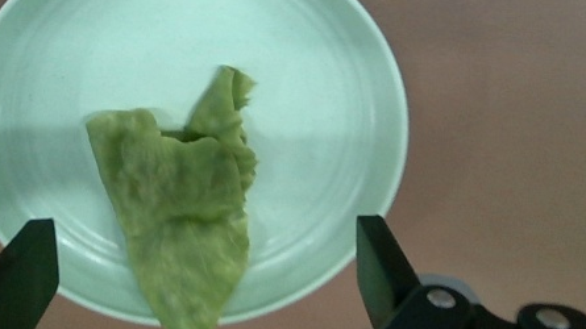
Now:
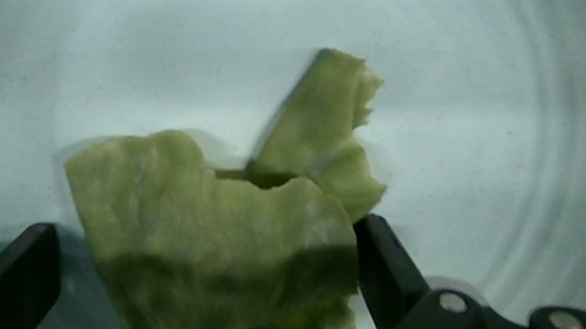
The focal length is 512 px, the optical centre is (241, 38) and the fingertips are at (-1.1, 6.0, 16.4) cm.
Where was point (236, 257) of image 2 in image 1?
[172, 177]
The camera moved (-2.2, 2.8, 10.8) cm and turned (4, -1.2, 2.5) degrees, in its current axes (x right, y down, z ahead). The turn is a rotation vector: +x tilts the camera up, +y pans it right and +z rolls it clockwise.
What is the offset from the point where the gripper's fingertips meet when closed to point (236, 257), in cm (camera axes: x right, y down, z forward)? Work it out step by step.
Same point in image 1: (172, 177)
Lens distortion: small
With the camera's turn undone = (172, 177) rotated by (-4, 1.2, -2.5) degrees = (189, 219)
Parallax in x = 189 − 236 = -47 px
Pixels from centre = 189 − 241 = -52 px
Depth = (focal length × move right − pixels from centre × move ahead) / parallax = (512 × (-2.2) − (-52) × 10.8) / (-47) = (-1126.4 − (-561.6)) / (-47) = -564.8 / (-47) = 12.0 cm
Right of the camera = (x − centre x) × depth / focal length = (236 − 241) × 12.0 / 512 = -0.1 cm
Down from the camera = (y − centre y) × depth / focal length = (257 − 38) × 12.0 / 512 = 5.1 cm
Offset = (right, down, depth) − fingertips = (-0.1, 5.1, 12.0) − (-1.1, 6.0, 16.4) = (1.0, -0.9, -4.4) cm
Between the fingers? maybe
